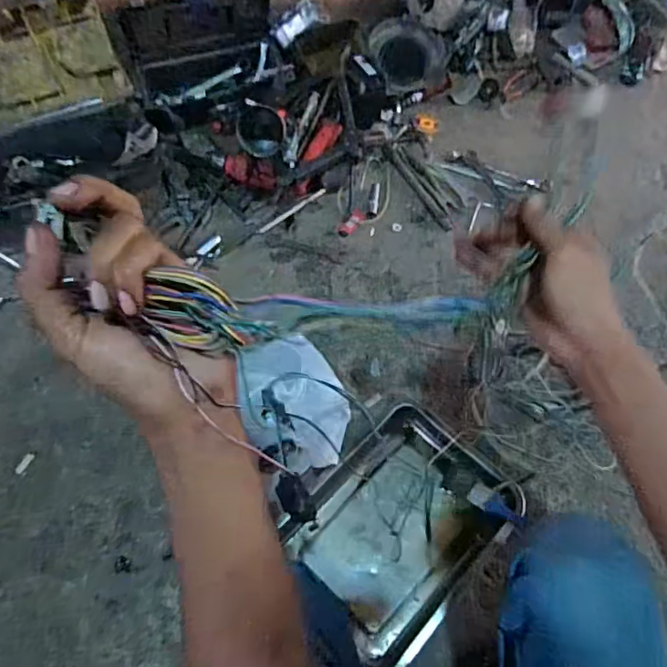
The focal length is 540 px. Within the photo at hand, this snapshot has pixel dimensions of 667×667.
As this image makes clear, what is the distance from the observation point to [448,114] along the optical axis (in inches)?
47.99

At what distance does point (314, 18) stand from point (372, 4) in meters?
0.19

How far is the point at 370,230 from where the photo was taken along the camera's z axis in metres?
1.10

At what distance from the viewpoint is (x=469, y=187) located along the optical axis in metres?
1.12

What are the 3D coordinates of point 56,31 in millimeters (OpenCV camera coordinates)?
(-504, -552, 1045)

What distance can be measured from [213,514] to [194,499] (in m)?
0.01

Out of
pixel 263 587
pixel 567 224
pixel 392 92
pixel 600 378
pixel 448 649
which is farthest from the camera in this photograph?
pixel 392 92

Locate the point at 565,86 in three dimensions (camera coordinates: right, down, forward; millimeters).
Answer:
(550, -583, 1248)

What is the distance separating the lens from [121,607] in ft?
2.62

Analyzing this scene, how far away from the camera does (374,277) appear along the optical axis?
3.423ft

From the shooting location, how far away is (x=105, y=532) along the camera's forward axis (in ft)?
2.83

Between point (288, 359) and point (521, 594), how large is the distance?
449 millimetres

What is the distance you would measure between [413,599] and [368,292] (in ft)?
1.75

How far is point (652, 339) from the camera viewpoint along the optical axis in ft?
3.17

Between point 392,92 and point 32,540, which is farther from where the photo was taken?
point 392,92

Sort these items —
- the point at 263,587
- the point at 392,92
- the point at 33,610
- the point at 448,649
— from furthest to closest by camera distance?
the point at 392,92 → the point at 33,610 → the point at 448,649 → the point at 263,587

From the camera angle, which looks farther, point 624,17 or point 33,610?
point 624,17

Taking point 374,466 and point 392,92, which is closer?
point 374,466

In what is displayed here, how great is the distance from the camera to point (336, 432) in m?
0.85

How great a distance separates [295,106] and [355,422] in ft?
2.25

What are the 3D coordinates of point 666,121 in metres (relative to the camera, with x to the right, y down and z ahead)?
(0.768, -0.486, 1.195)

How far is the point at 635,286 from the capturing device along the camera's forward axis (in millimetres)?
1013

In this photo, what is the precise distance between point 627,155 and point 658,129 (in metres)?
0.12
